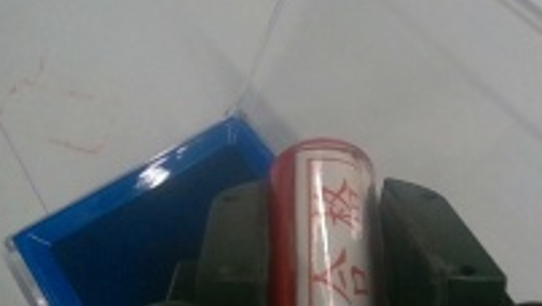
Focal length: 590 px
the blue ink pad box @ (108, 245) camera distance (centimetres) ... 17.3
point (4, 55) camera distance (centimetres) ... 23.4
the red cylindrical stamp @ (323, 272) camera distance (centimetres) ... 8.3
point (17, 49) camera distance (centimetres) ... 23.6
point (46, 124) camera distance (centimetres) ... 21.6
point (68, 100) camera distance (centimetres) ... 22.3
